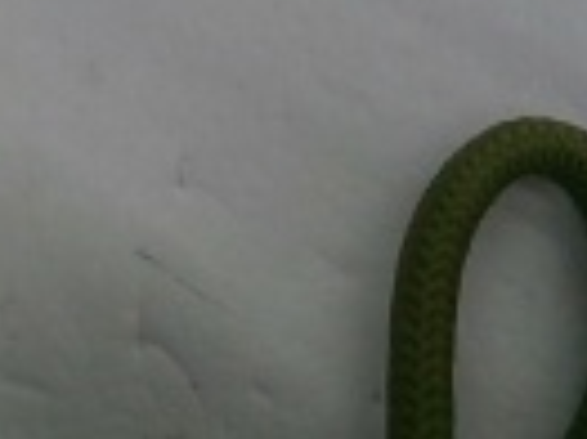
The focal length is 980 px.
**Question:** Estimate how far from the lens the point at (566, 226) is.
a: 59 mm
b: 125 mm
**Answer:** b: 125 mm

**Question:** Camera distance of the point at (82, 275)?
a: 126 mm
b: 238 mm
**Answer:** a: 126 mm

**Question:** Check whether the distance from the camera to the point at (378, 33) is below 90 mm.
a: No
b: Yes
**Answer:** a: No

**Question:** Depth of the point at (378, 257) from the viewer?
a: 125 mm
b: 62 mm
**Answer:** a: 125 mm

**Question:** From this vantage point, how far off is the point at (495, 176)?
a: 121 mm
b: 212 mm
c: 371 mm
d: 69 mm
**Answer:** a: 121 mm

